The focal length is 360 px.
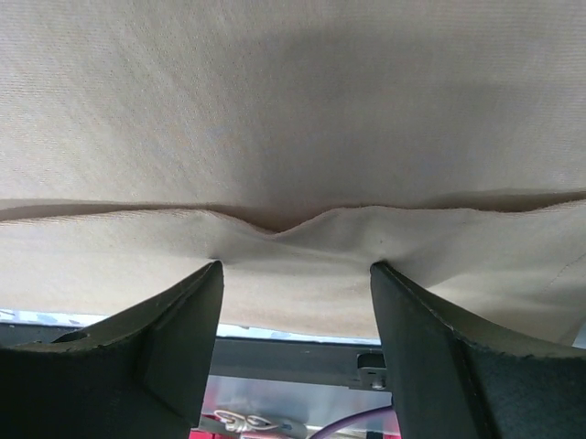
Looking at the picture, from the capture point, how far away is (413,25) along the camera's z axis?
0.067 meters

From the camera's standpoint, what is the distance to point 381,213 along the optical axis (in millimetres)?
115

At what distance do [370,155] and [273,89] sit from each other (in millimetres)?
31

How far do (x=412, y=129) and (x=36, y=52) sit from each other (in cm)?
8.8

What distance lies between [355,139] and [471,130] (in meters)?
0.028

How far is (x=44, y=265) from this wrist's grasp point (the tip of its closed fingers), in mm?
120

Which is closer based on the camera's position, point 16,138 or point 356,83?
point 356,83

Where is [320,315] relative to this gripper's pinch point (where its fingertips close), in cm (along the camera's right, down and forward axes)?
(1.2, 3.0, 4.5)

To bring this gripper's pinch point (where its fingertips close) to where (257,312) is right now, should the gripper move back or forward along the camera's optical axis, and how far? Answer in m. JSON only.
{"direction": "forward", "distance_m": 0.049}

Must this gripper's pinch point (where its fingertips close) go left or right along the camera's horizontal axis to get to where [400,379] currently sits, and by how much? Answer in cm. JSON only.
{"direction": "right", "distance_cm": 3.2}

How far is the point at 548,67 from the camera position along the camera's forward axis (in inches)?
2.80

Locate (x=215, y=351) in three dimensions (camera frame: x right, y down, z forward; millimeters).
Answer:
(-68, 102, 290)

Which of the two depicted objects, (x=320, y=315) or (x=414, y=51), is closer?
(x=414, y=51)

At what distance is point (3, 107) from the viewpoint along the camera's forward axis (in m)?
0.094

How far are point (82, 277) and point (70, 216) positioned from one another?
2.15 inches

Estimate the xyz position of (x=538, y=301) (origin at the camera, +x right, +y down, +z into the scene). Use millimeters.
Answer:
(104, 33, 156)

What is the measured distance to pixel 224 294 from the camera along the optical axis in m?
0.181

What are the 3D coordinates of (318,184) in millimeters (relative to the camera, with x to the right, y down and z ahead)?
(5, -12, 108)

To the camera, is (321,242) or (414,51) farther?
(321,242)

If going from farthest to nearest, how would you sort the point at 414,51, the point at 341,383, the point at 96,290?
the point at 341,383 > the point at 96,290 > the point at 414,51

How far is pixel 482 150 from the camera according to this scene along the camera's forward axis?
91mm

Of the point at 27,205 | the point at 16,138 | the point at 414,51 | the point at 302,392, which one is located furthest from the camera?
the point at 302,392

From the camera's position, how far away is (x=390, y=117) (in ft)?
0.281

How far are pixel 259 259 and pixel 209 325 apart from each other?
0.111 ft

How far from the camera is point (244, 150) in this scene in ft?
0.328

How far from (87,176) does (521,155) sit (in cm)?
12.7

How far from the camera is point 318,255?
0.138 metres
